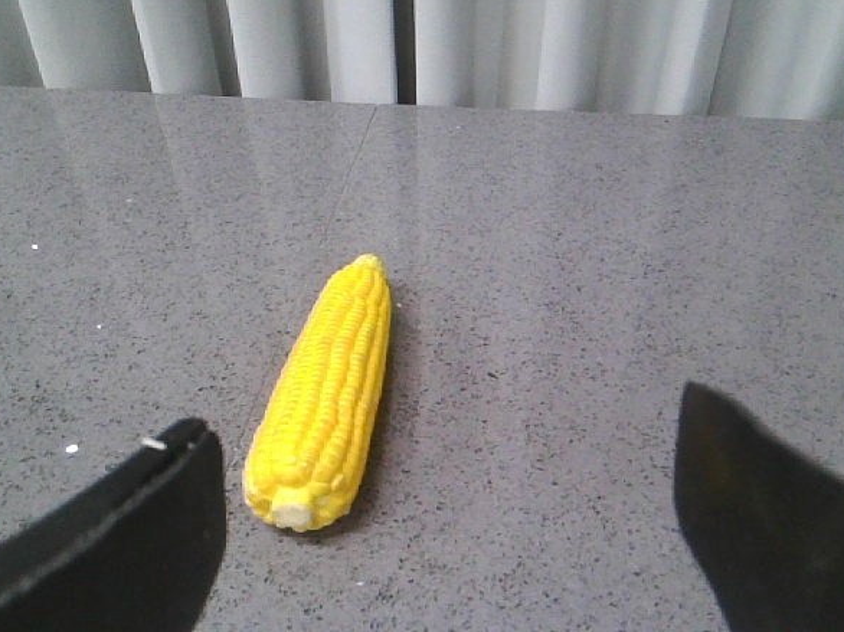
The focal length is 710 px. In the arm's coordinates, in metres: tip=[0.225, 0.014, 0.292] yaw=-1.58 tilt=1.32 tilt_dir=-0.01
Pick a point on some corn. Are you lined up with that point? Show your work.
Corn: pixel (308, 452)
Going straight down, the gripper lands: below the image
Error right in the image ~ -0.062 m
Error up in the image ~ 0.116 m
Image right, in the arm's axes = (cos(yaw), sin(yaw)) = (cos(-1.58), sin(-1.58)) = (-0.009, -1.000)
Image up, in the arm's axes = (-sin(yaw), cos(yaw)) = (1.000, -0.009)
Move = error right * image right + error up * image up = -0.062 * (-0.009, -1.000) + 0.116 * (1.000, -0.009) = (0.117, 0.061) m
New position = tip + move = (0.225, 0.014) + (0.117, 0.061) = (0.342, 0.075) m
Distance to move = sqrt(0.117**2 + 0.061**2) = 0.132 m
Lined up (within 0.02 m)? 0.132 >= 0.02, so no
